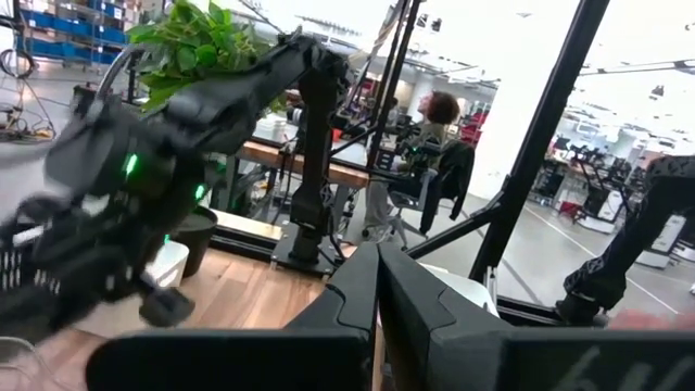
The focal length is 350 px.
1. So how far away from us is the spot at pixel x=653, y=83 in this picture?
14.9 ft.
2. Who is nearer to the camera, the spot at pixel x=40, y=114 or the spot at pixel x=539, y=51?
The spot at pixel x=40, y=114 is nearer.
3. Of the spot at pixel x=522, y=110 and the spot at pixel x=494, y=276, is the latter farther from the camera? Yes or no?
no
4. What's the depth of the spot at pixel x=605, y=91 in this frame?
It's about 15.7 ft away.
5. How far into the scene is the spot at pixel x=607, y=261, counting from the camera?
Looks like 2.3 ft.
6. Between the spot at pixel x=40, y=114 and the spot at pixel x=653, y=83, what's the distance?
roughly 24.3 ft
